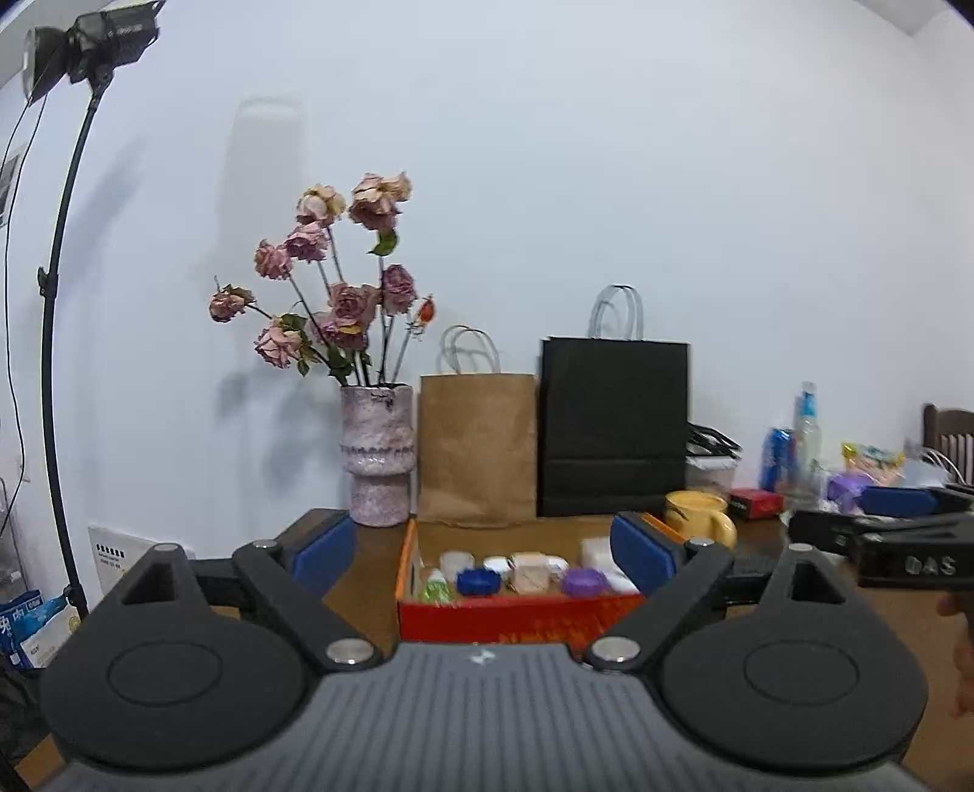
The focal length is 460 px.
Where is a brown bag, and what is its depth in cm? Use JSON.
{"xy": [478, 421], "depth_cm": 78.7}
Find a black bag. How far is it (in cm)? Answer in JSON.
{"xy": [610, 399], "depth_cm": 73.5}
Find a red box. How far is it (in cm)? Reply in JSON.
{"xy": [505, 617], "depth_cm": 36.6}
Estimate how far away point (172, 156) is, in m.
0.808
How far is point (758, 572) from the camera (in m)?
0.084
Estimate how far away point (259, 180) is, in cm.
81.5
